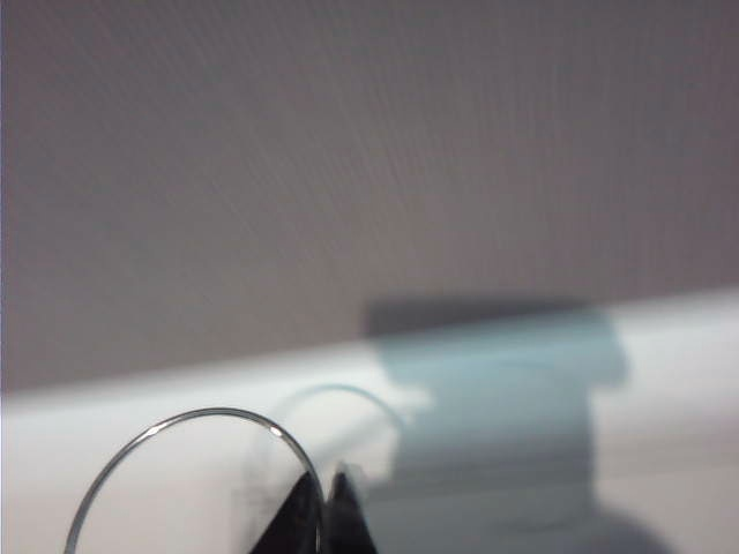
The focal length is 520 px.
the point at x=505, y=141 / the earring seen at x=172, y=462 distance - 17.3cm.
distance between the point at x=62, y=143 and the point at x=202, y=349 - 9.3cm.
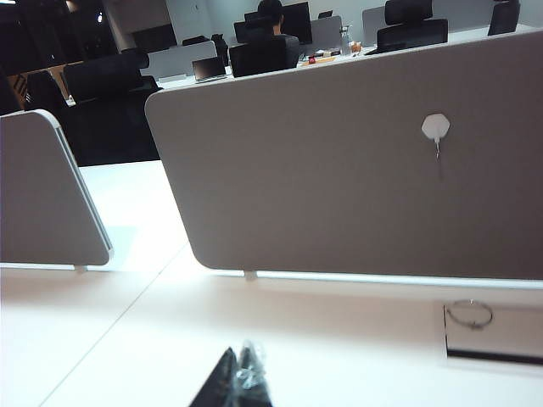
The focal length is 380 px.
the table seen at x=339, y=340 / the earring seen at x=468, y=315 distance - 17.9cm.
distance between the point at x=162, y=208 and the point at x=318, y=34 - 333.6cm.
